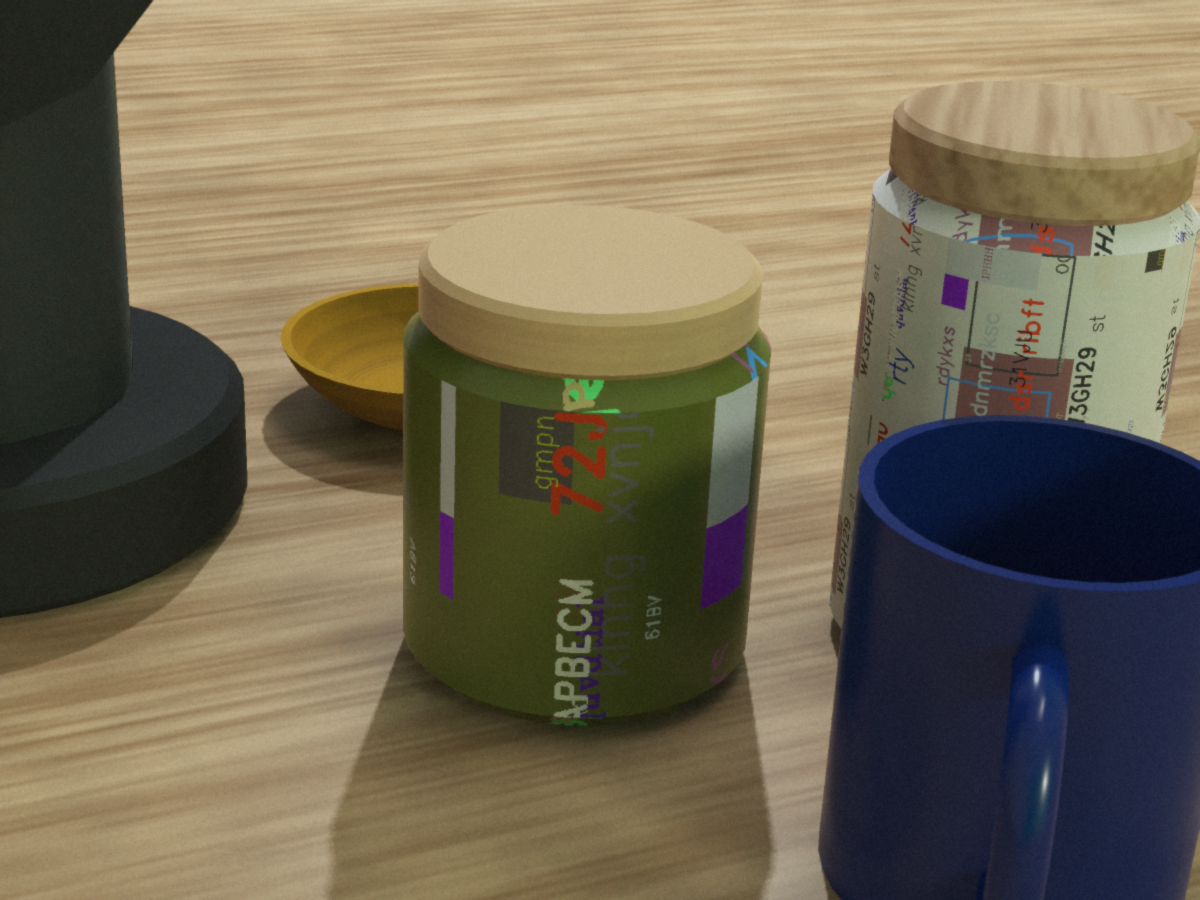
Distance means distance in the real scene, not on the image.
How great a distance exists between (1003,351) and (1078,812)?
110mm

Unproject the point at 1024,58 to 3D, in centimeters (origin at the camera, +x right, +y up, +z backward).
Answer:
(23.3, 21.5, -107.3)

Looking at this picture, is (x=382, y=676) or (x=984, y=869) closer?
(x=984, y=869)

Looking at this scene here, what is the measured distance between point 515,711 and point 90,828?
0.096 meters

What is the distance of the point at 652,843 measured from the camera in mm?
408

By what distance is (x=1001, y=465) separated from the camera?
0.407 m

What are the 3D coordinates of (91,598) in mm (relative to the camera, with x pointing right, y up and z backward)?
(-127, -37, -489)

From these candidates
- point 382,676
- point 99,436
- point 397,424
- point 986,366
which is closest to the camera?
point 986,366

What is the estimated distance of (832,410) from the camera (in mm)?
619

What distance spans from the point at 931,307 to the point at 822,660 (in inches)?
3.87

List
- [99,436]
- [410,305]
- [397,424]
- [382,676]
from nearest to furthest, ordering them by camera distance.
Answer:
1. [382,676]
2. [99,436]
3. [397,424]
4. [410,305]

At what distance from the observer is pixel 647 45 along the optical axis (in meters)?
1.062

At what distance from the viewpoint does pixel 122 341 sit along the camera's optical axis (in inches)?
20.31

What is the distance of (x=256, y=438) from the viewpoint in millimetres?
581

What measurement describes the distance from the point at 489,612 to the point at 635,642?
33mm

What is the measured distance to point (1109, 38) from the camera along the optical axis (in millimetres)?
1128

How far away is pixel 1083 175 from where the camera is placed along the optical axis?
1.341 ft

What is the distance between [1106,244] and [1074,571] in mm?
70

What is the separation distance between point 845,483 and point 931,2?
79.0 centimetres

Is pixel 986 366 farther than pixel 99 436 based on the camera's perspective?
No

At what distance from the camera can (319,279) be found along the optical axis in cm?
70.7

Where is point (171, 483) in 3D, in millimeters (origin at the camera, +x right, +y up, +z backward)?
(-108, -8, -493)
